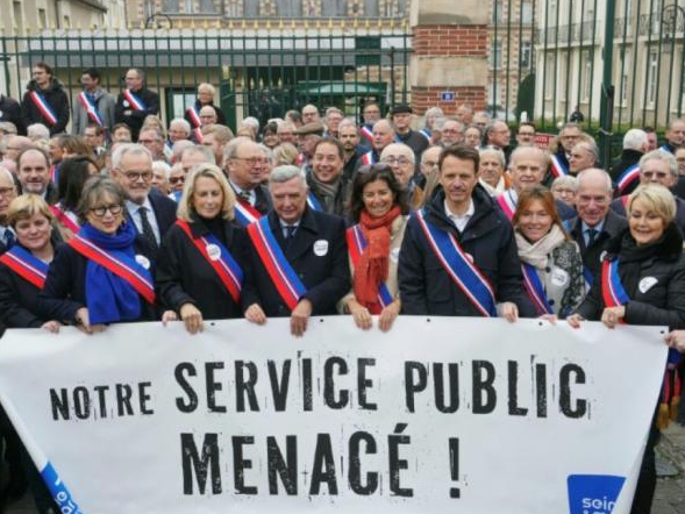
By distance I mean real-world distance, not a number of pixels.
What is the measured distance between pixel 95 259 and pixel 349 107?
11142 millimetres

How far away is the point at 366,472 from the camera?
438 cm

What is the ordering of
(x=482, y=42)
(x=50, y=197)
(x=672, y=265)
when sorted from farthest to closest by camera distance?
(x=482, y=42)
(x=50, y=197)
(x=672, y=265)

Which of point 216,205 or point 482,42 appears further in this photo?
point 482,42

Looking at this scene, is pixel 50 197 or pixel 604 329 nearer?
pixel 604 329

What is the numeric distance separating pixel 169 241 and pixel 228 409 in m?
0.94

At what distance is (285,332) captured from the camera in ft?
14.4

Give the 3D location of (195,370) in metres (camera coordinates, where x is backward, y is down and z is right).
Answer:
(-4.40, 0.59, -0.76)

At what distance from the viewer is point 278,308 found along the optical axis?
4.53 metres

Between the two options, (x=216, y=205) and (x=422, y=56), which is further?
(x=422, y=56)

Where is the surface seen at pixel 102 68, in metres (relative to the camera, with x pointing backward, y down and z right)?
(-13.61, -3.04, -3.86)

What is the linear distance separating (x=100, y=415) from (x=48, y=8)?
39.5m

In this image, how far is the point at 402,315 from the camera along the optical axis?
436 cm

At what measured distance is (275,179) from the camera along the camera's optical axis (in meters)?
4.55

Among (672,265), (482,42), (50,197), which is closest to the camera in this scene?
(672,265)

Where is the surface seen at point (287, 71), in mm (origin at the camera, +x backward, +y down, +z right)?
(-13737, -3015, -888)

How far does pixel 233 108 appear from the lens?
13.1 metres

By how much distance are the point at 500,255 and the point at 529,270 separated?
27 centimetres

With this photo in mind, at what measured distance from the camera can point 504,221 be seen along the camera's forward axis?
173 inches

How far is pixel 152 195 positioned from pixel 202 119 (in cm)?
460

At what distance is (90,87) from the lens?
11238mm

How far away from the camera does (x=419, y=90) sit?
36.1ft

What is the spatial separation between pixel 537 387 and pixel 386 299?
0.92 m
